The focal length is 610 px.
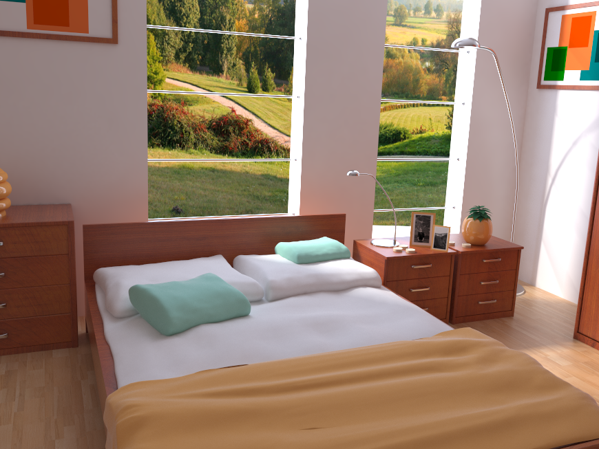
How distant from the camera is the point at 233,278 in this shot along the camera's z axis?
9.33 ft

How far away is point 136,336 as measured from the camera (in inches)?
91.6

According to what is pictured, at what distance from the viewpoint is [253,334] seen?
7.78 ft

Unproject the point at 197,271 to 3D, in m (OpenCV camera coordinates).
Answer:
(-0.48, 0.22, 2.92)

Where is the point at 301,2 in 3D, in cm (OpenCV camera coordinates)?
(1, -129, 351)

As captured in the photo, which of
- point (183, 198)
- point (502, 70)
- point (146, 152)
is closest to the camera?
point (146, 152)

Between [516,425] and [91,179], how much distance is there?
2372 millimetres

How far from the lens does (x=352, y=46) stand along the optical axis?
3581mm

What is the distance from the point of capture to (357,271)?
3.01 m

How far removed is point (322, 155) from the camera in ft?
12.0

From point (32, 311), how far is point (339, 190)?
184 centimetres

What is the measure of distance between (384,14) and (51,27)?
1.85 m

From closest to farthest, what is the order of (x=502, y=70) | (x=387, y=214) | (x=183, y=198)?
1. (x=502, y=70)
2. (x=183, y=198)
3. (x=387, y=214)

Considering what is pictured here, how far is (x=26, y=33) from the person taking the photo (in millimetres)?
2928

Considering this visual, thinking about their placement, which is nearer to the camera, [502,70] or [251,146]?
[502,70]

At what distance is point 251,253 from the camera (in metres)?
3.35

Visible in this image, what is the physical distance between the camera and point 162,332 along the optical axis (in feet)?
7.71

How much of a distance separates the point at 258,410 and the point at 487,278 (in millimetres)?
2060

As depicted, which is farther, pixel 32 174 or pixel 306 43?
pixel 306 43

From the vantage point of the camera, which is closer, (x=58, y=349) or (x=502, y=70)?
(x=58, y=349)

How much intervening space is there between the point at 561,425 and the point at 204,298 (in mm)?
1376

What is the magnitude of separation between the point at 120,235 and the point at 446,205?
2296mm

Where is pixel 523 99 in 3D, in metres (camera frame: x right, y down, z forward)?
(1.54, -0.86, 4.14)
